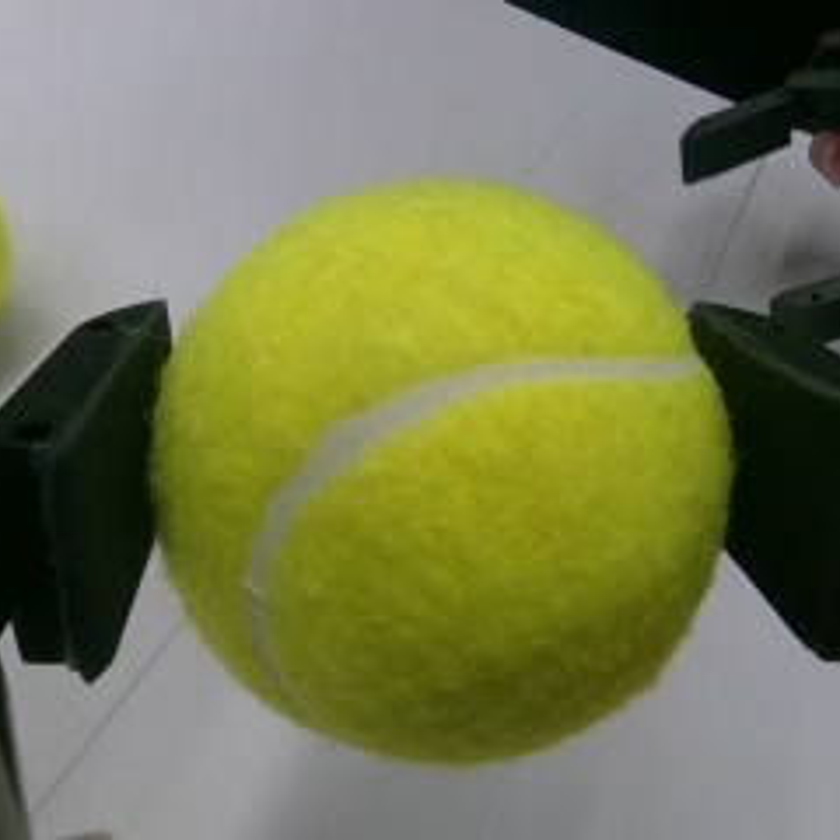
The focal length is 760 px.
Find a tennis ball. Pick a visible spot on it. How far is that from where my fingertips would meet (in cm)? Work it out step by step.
Where the fingertips would meet: at (411, 387), depth ≈ 10.8 cm
Tennis ball: at (442, 470), depth ≈ 7.4 cm
Forward = object depth − fingertip depth = 7.4 − 10.8 = -3.4 cm
Right of the fingertips ≈ 0.2 cm
Down from the fingertips ≈ 1.0 cm
Total distance = √(forward² + right² + down²) = √((-3.4)² + 0.2² + 1.0²) = 3.5 cm
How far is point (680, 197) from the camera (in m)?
0.360
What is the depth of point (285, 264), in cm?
8.5
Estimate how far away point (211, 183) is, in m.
0.304
